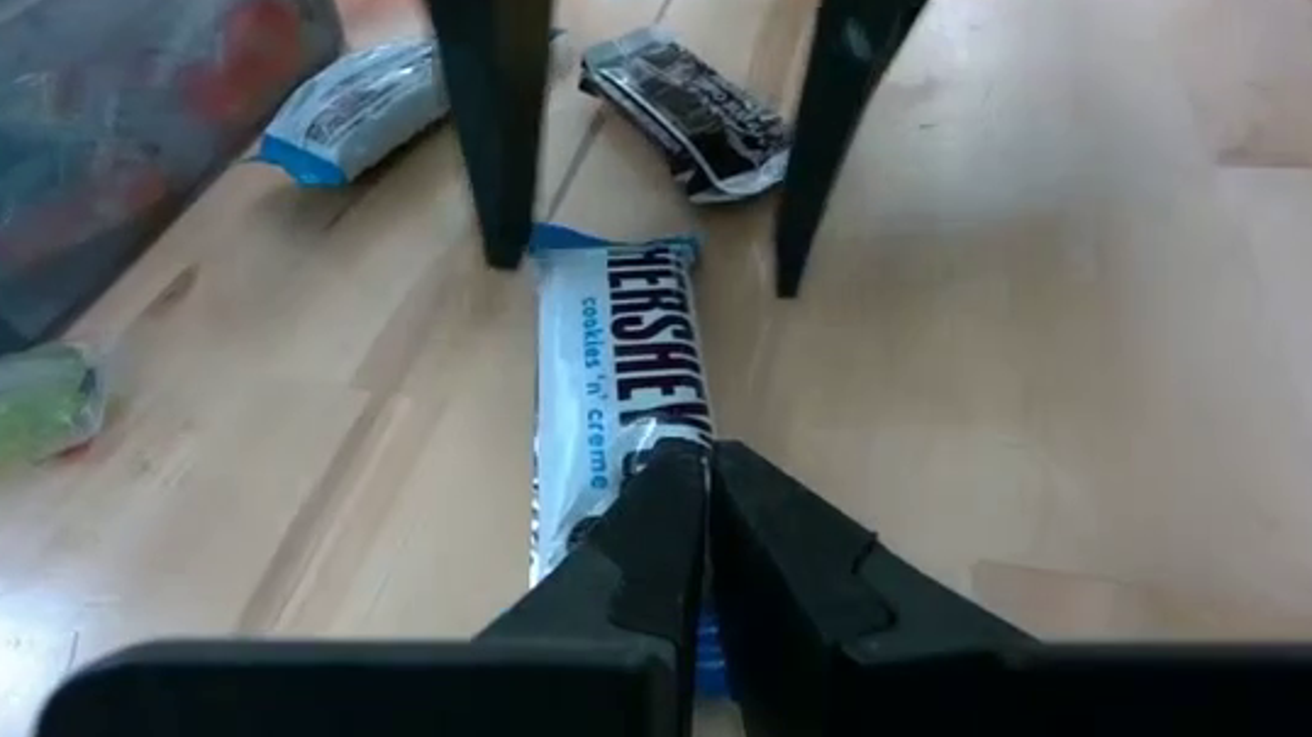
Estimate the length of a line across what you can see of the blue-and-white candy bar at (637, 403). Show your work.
True size ~ 2.6 cm
Opposite edges: (537, 403), (708, 403)
Size in pixels = 708 - 537 = 171 px
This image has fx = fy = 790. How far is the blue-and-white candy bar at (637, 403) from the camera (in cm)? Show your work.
Distance from the camera = focal length * true size / size in pixels = 790 * 2.6 / 171 = 12.0 cm
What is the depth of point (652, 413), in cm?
11.7
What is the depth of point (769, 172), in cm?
16.4
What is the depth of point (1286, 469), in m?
0.104
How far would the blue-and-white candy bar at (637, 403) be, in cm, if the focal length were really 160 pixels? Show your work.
Distance from the camera = focal length * true size / size in pixels = 160 * 2.6 / 171 = 2.4 cm
